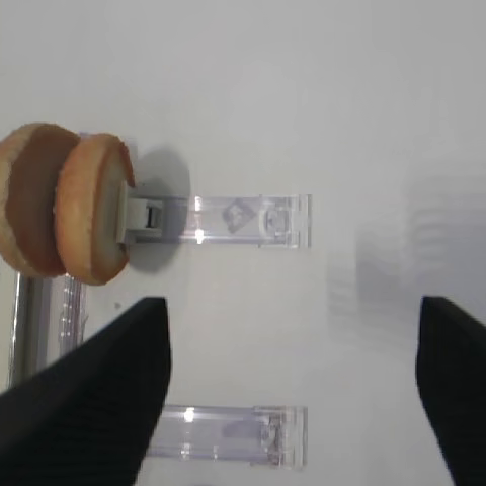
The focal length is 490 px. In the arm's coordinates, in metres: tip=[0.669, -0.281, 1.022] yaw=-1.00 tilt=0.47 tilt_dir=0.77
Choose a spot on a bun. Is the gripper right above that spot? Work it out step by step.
Bun: at (96, 166)
Going straight down, the gripper lands at: (324, 289)
Offset right in the image ≈ -0.123 m
Offset up in the image ≈ 0.071 m
Image right, in the arm's axes = (cos(yaw), sin(yaw)) = (cos(-1.00), sin(-1.00)) = (0.540, -0.841)
Image up, in the arm's axes = (-sin(yaw), cos(yaw)) = (0.841, 0.540)
Move = offset right × image right + offset up × image up = -0.123 × (0.540, -0.841) + 0.071 × (0.841, 0.540) = (-0.007, 0.142) m
New position = tip + move = (0.669, -0.281) + (-0.007, 0.142) = (0.662, -0.139) m
Distance to move = √((-0.007)² + 0.142²) = 0.142 m
Lined up (within 0.02 m)? 0.142 ≥ 0.02, so no
